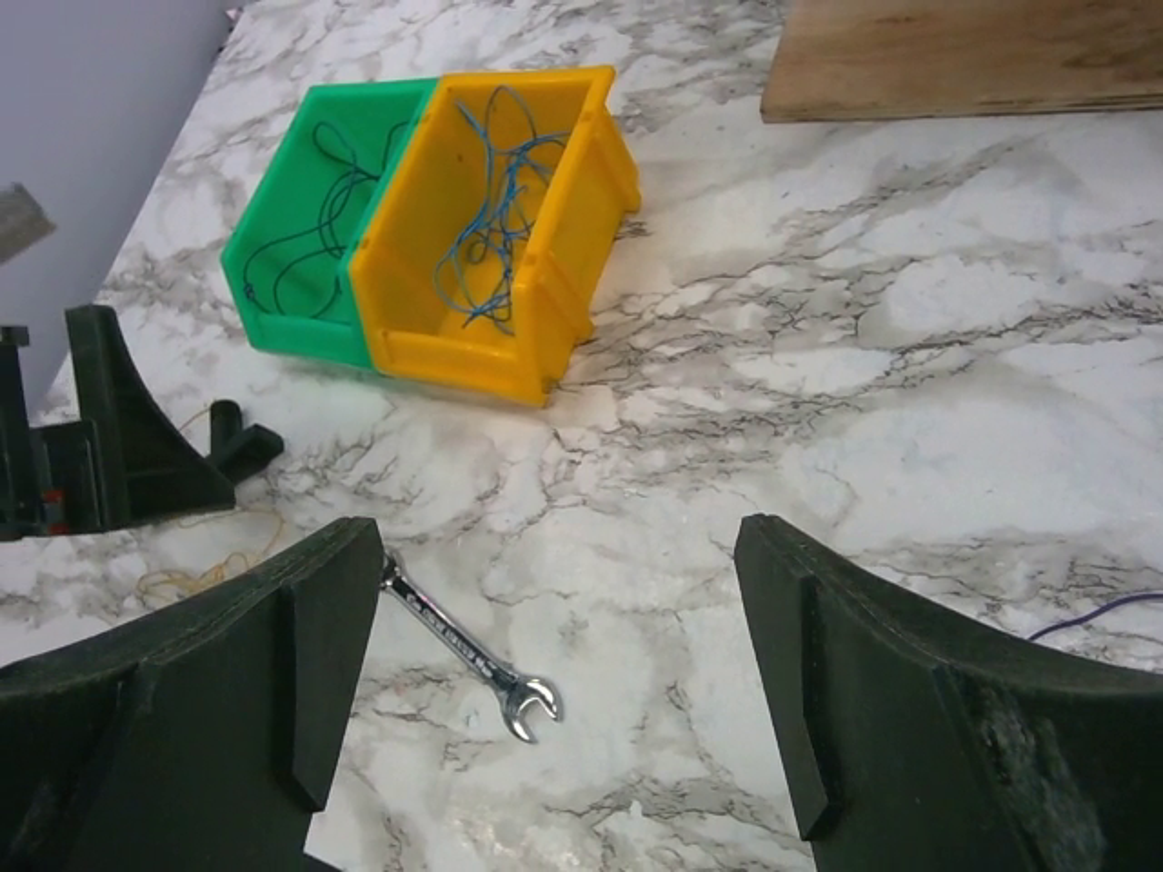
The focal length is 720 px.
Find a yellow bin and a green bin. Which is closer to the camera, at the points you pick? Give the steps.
Yellow bin: at (555, 291), depth ~ 36.2 cm
Green bin: at (257, 291), depth ~ 46.6 cm
Depths: 36.2 < 46.6
Answer: yellow bin
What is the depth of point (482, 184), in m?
0.466
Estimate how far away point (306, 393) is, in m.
0.496
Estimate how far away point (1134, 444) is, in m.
0.287
